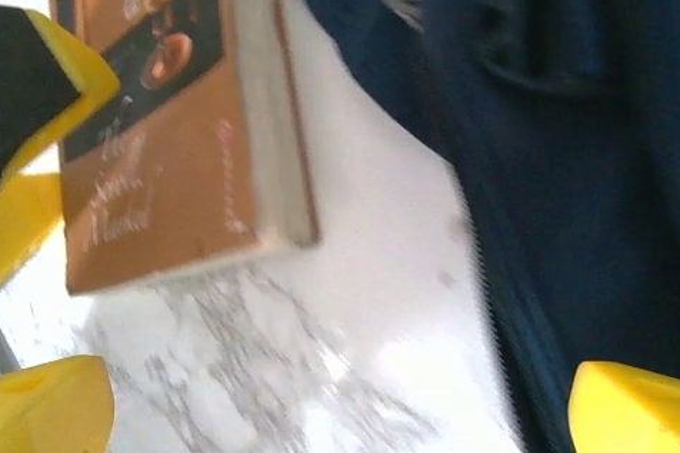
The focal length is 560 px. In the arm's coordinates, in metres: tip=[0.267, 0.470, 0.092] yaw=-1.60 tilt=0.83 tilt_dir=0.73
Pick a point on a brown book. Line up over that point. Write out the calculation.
Brown book: at (185, 177)
Where the gripper would land: (507, 334)
Error right in the picture ~ -0.108 m
Error up in the picture ~ 0.048 m
Picture right, in the arm's axes = (cos(yaw), sin(yaw)) = (cos(-1.60), sin(-1.60)) = (-0.029, -1.000)
Picture up, in the arm's axes = (-sin(yaw), cos(yaw)) = (1.000, -0.029)
Move = error right * picture right + error up * picture up = -0.108 * (-0.029, -1.000) + 0.048 * (1.000, -0.029) = (0.051, 0.107) m
Target = tip + move = (0.267, 0.470) + (0.051, 0.107) = (0.318, 0.577) m
Length of the move = sqrt(0.051**2 + 0.107**2) = 0.119 m
Lined up to begin with (within 0.02 m)? 0.119 >= 0.02, so no
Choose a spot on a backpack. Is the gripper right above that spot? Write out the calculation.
Backpack: at (593, 60)
Where the gripper would land: (507, 334)
Error right in the picture ~ 0.034 m
Error up in the picture ~ 0.058 m
Picture right, in the arm's axes = (cos(yaw), sin(yaw)) = (cos(-1.60), sin(-1.60)) = (-0.029, -1.000)
Picture up, in the arm's axes = (-sin(yaw), cos(yaw)) = (1.000, -0.029)
Move = error right * picture right + error up * picture up = 0.034 * (-0.029, -1.000) + 0.058 * (1.000, -0.029) = (0.057, -0.036) m
Target = tip + move = (0.267, 0.470) + (0.057, -0.036) = (0.324, 0.434) m
Length of the move = sqrt(0.057**2 + (-0.036)**2) = 0.067 m
Lined up (within 0.02 m)? 0.067 >= 0.02, so no
